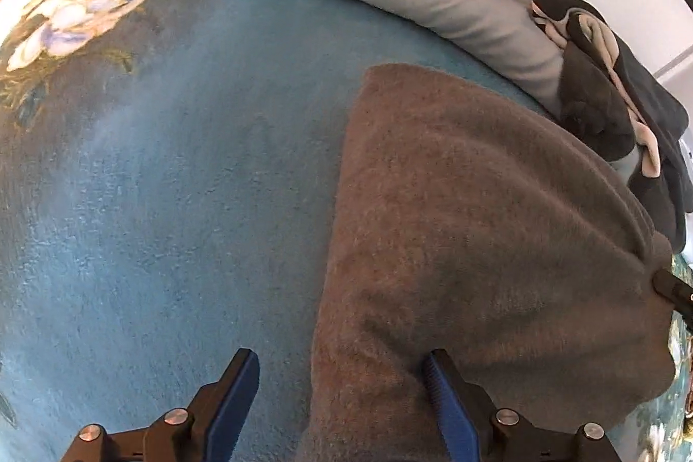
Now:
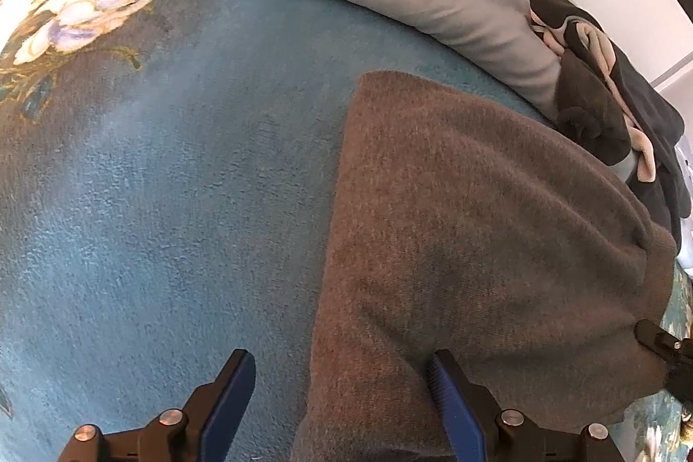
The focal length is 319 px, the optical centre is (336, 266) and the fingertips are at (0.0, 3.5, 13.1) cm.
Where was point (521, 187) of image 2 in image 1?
[533, 194]
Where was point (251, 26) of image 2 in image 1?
[245, 24]
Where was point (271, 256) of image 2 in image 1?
[266, 263]
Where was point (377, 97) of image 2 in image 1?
[385, 92]
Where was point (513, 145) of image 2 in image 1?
[528, 149]
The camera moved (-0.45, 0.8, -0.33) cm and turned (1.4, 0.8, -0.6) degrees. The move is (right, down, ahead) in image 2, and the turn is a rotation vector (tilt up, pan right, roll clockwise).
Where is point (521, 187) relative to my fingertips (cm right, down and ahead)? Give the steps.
Match in image 1: (533, 194)
Lens distortion: too large to triangulate
Depth by eye: about 13.4 cm
Right of the camera: about 9.1 cm
Down from the camera: about -3.9 cm
From the fingertips = (right, down, depth) - fingertips = (9.1, -3.9, 13.4) - (0.0, 3.5, 13.1) = (9.1, -7.4, 0.3) cm
Would closing now pinch that exact spot? no
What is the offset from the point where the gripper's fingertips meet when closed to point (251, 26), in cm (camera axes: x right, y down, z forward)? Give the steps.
Match in image 1: (245, 24)
Lens distortion: too large to triangulate
Depth by eye: about 21.1 cm
Right of the camera: about -7.3 cm
Down from the camera: about -21.0 cm
From the fingertips = (right, down, depth) - fingertips = (-7.3, -21.0, 21.1) - (0.0, 3.5, 13.1) = (-7.3, -24.5, 8.0) cm
Would closing now pinch that exact spot? no
